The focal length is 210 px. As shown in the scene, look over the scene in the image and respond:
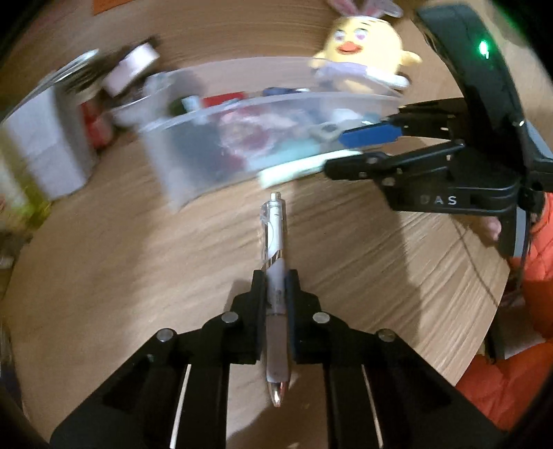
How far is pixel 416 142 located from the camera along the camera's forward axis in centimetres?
26.1

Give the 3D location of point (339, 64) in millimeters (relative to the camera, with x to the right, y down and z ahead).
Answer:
(103, -256, 260)

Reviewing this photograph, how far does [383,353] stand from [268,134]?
151mm

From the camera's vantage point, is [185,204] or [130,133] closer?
[185,204]

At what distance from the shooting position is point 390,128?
0.482 ft

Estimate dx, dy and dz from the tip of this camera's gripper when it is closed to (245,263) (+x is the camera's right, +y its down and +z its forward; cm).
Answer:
(-2.0, -0.8, 0.7)

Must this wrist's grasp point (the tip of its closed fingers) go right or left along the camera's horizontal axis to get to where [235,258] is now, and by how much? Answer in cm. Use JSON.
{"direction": "left", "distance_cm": 2.7}

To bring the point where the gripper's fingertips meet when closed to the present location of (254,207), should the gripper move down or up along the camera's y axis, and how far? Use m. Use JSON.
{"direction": "up", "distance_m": 0.047}

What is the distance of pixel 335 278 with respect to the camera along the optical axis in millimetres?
135

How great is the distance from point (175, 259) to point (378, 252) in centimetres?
14.9

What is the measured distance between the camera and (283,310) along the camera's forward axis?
4.40 inches

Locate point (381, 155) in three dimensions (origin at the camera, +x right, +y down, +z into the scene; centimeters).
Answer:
(7.0, -4.5, 12.4)

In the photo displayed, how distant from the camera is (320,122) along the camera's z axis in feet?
0.527

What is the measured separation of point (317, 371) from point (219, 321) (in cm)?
7.0

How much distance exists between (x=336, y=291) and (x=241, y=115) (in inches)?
5.09

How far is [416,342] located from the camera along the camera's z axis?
105mm

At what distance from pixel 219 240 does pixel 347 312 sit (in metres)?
0.100

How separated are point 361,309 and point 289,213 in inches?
3.47

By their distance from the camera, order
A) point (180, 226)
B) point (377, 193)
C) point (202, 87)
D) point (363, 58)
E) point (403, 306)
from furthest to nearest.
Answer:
point (363, 58) > point (202, 87) > point (377, 193) > point (180, 226) > point (403, 306)

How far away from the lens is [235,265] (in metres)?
0.137

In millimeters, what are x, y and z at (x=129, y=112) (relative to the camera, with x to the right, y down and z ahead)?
(-184, -139, 193)

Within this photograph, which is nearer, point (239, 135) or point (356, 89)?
point (239, 135)

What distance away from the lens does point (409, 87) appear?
0.297 m

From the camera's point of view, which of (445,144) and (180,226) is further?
(180,226)

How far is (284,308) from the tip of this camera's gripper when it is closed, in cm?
2.3

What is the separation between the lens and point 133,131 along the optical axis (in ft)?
0.754

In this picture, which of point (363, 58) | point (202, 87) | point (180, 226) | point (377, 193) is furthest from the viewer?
point (363, 58)
